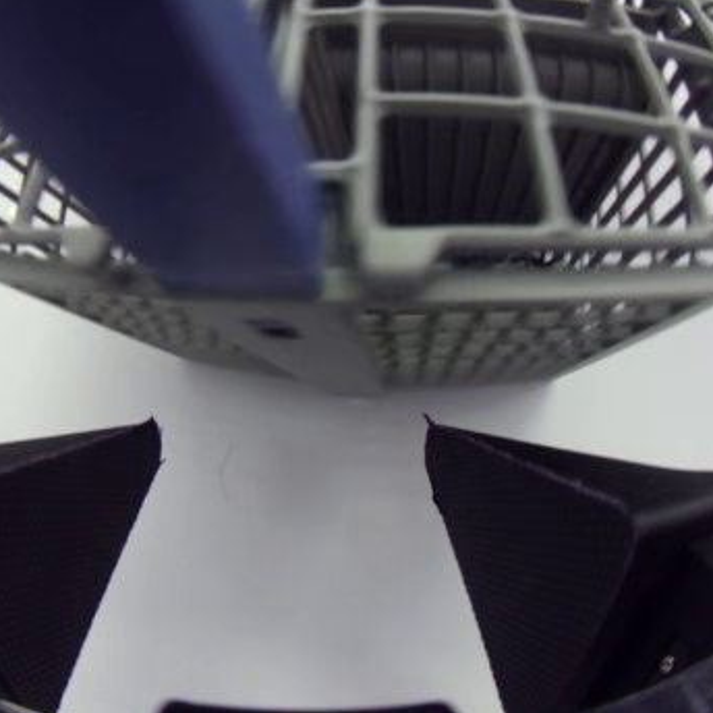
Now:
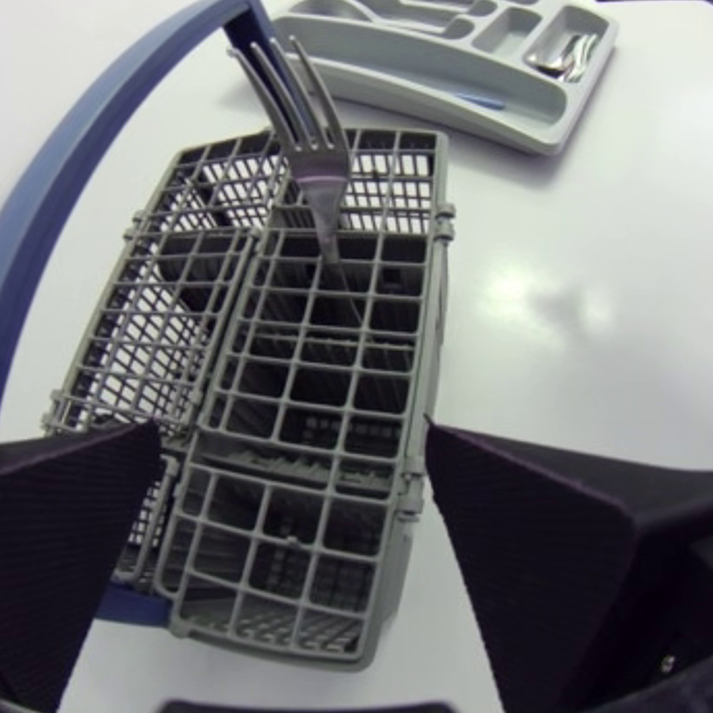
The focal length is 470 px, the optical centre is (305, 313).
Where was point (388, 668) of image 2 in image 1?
hidden
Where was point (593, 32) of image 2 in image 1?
out of view
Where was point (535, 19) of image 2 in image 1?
out of view
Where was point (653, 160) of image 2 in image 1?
out of view
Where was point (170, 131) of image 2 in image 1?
out of view
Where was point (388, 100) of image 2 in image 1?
out of view
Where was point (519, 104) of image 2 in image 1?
out of view
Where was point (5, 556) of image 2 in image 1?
on the gripper
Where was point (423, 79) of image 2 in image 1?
out of view
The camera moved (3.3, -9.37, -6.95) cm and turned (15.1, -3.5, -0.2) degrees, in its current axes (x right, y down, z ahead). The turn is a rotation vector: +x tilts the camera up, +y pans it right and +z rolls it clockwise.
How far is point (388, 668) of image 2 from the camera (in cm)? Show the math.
In image 1: hidden, so can't triangulate
Depth by eye ≈ 19.0 cm
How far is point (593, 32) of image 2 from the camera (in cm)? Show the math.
In image 1: out of view, so can't triangulate
Depth by eye ≈ 39.2 cm
